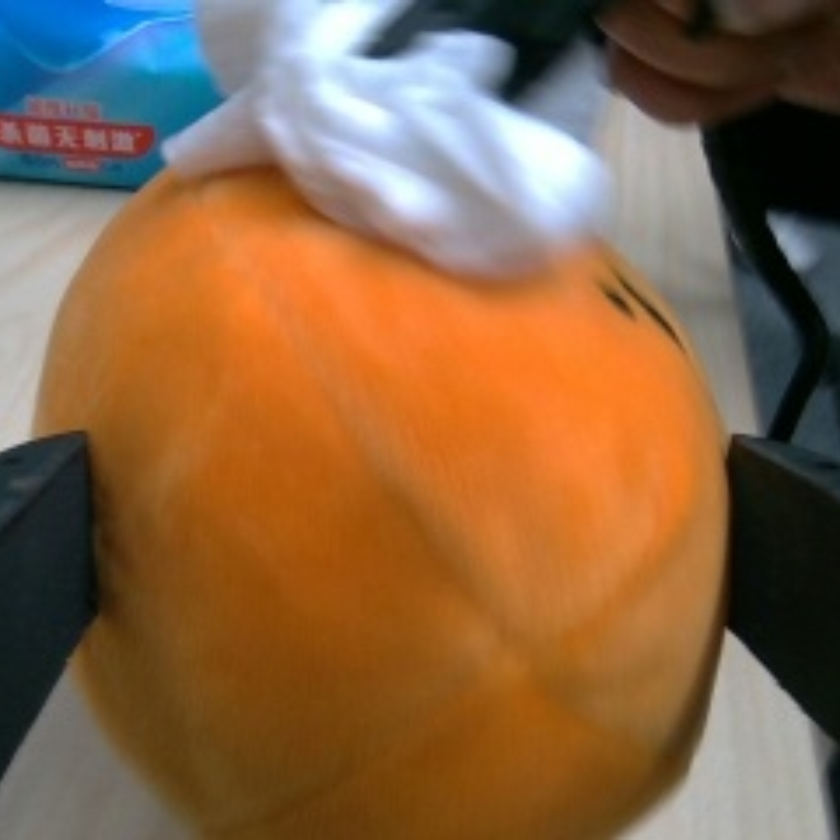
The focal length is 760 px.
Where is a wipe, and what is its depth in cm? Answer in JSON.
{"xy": [418, 141], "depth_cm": 8.6}
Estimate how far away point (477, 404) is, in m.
0.081
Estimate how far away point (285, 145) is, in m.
0.090
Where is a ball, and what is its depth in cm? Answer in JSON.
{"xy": [383, 526], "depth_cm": 6.9}
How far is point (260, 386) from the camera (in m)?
0.071
